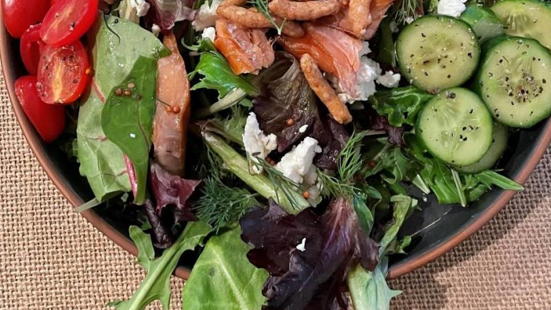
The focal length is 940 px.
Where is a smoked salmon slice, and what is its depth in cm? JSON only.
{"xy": [171, 109], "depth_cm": 39.8}
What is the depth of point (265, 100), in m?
0.402
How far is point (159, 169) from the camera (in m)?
0.397
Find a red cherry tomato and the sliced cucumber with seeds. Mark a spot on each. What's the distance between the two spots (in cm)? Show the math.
Red cherry tomato: at (24, 0), depth ≈ 41.4 cm
Sliced cucumber with seeds: at (520, 81), depth ≈ 40.0 cm
Difference across the image ≈ 21.8 cm
Depth difference = 41.4 - 40.0 = 1.4 cm
Distance = √(difference across the image² + depth difference²) = √(21.8² + 1.4²) = 21.8 cm
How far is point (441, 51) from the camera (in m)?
0.398
